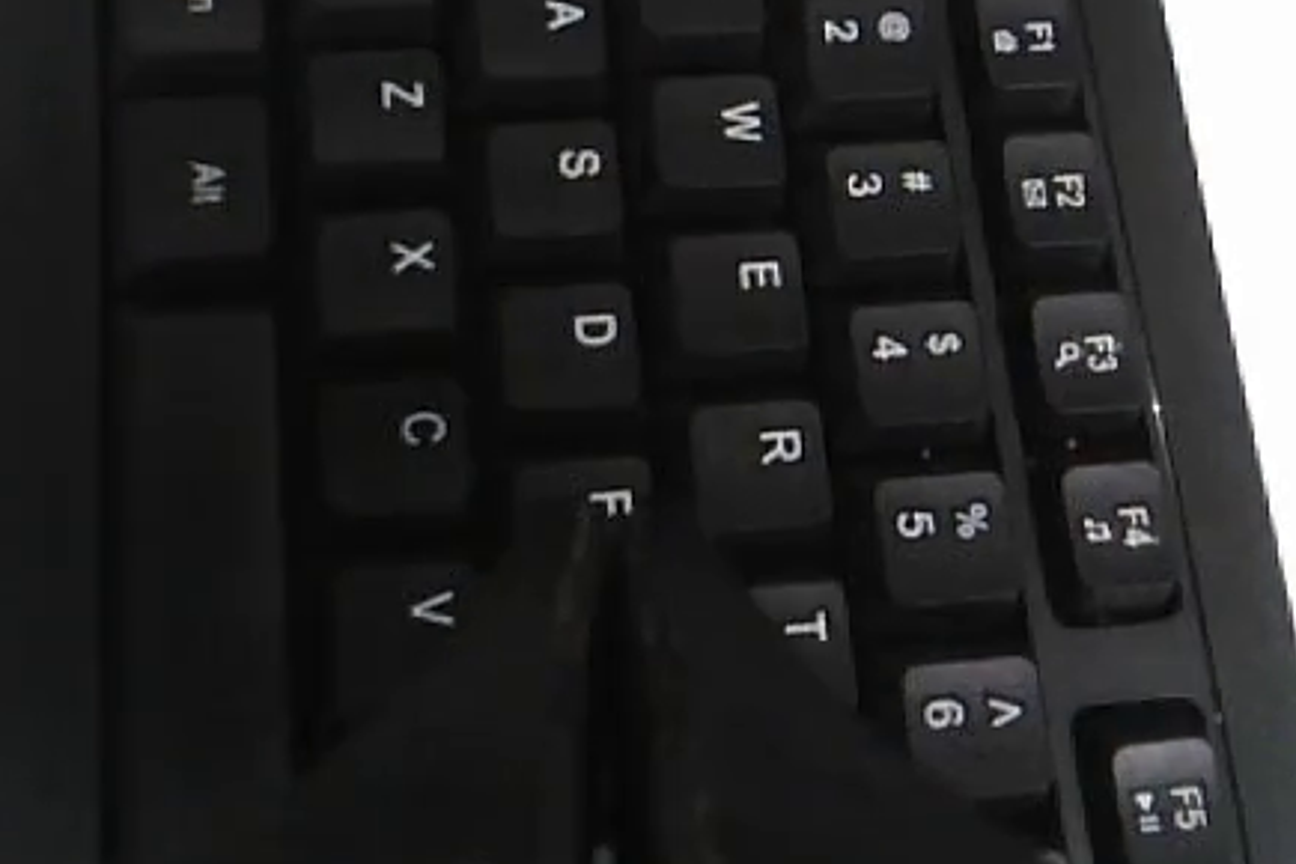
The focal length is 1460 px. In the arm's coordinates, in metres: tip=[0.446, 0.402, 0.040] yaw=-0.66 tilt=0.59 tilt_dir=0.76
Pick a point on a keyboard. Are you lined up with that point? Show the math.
Keyboard: pixel (504, 99)
Spot straight below the gripper: (569, 668)
Offset right in the image ≈ -0.008 m
Offset up in the image ≈ 0.061 m
Image right, in the arm's axes = (cos(yaw), sin(yaw)) = (cos(-0.66), sin(-0.66)) = (0.790, -0.613)
Image up, in the arm's axes = (-sin(yaw), cos(yaw)) = (0.613, 0.790)
Move = offset right · image right + offset up · image up = -0.008 · (0.790, -0.613) + 0.061 · (0.613, 0.790) = (0.031, 0.053) m
Goal = tip + move = (0.446, 0.402) + (0.031, 0.053) = (0.477, 0.455) m
Distance to move = √(0.031² + 0.053²) = 0.061 m
Lined up (within 0.02 m)? 0.061 ≥ 0.02, so no
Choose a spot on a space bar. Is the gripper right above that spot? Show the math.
Space bar: pixel (198, 645)
Spot straight below the gripper: (569, 668)
Offset right in the image ≈ -0.037 m
Offset up in the image ≈ 0.002 m
Image right, in the arm's axes = (cos(yaw), sin(yaw)) = (cos(-0.66), sin(-0.66)) = (0.790, -0.613)
Image up, in the arm's axes = (-sin(yaw), cos(yaw)) = (0.613, 0.790)
Move = offset right · image right + offset up · image up = -0.037 · (0.790, -0.613) + 0.002 · (0.613, 0.790) = (-0.028, 0.024) m
Goal = tip + move = (0.446, 0.402) + (-0.028, 0.024) = (0.418, 0.426) m
Distance to move = √((-0.028)² + 0.024²) = 0.037 m
Lined up (within 0.02 m)? 0.037 ≥ 0.02, so no
